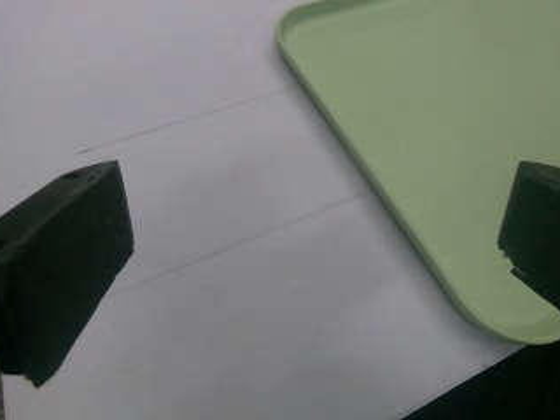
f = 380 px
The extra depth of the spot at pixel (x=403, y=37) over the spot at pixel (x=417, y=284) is 8.8 centimeters.
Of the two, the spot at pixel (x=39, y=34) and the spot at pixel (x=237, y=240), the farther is the spot at pixel (x=39, y=34).
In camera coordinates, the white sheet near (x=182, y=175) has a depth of 22.1 centimeters.
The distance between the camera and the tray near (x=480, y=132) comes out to 24.1 centimeters.
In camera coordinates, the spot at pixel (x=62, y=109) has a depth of 24.1 centimeters.
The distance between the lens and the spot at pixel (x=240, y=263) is 19.7 centimeters.
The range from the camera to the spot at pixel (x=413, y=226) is 19.9 centimeters.
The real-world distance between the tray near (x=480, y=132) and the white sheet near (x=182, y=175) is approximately 18.9 centimeters.
